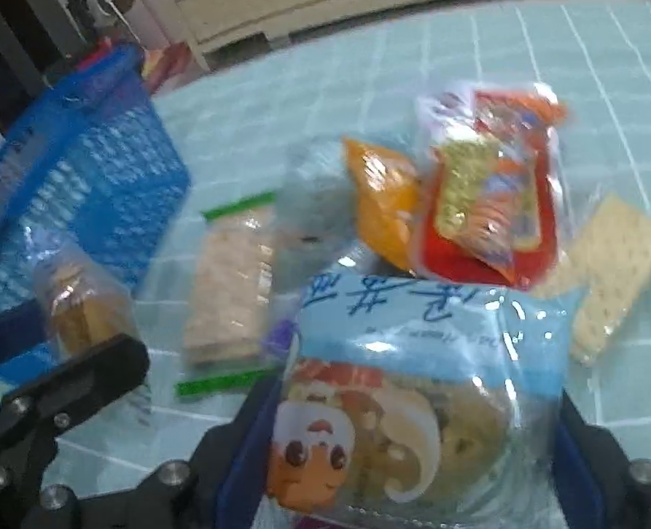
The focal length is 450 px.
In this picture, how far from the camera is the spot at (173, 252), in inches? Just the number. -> 12.8
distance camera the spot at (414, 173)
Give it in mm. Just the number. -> 234
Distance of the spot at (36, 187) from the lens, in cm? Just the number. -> 21.6
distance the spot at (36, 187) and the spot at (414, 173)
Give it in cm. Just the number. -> 21.8
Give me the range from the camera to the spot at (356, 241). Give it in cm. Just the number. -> 23.1
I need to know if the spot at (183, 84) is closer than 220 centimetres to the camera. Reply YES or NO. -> YES
